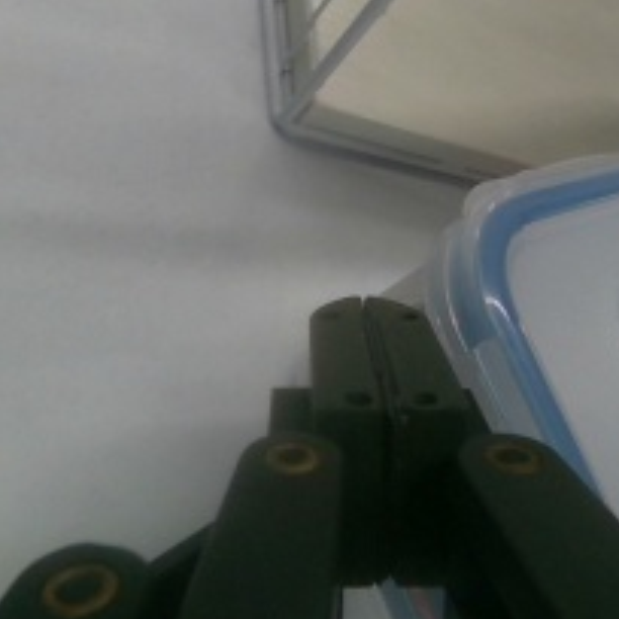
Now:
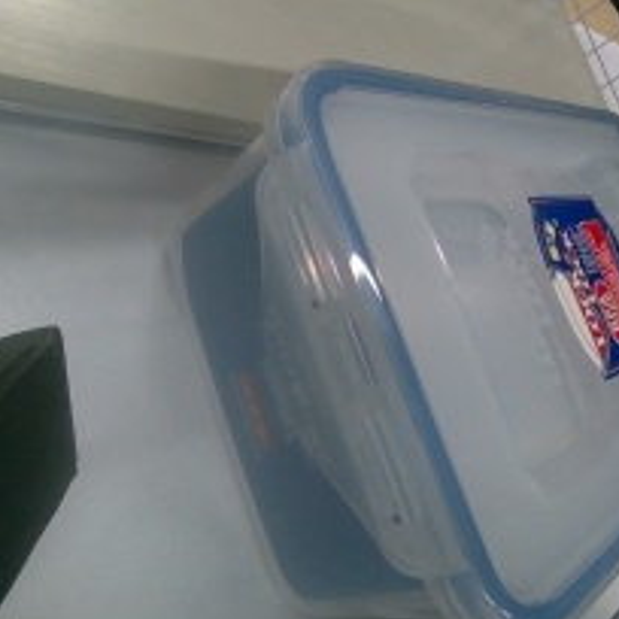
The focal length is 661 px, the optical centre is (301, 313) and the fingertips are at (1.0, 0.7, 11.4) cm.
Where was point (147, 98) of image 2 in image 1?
[467, 144]
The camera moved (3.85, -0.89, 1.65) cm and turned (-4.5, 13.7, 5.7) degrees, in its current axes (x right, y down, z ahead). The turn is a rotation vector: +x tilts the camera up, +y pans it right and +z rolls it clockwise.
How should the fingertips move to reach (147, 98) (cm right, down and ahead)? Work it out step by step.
Match in image 1: (467, 144)
Lens distortion: small
With the camera's turn undone = (467, 144) rotated by (4.5, -13.7, -5.7) degrees = (288, 85)
Parallax in x = 288 - 147 = 141 px
Pixels from centre = 288 - 301 = -13 px
Depth = (focal length * move right - pixels from centre * move ahead) / parallax = (661 * 3.85 - (-13) * 1.65) / 141 = (2544.85 - (-21.45)) / 141 = 2566.3 / 141 = 18.2 cm
Right of the camera = (x - centre x) * depth / focal length = (147 - 301) * 18.2 / 661 = -4.2 cm
Down from the camera = (y - centre y) * depth / focal length = (98 - 313) * 18.2 / 661 = -5.9 cm
From the fingertips = (right, down, depth) - fingertips = (-4.2, -5.9, 18.2) - (1.0, 0.7, 11.4) = (-5.2, -6.6, 6.8) cm
Is that point where the fingertips would close? no
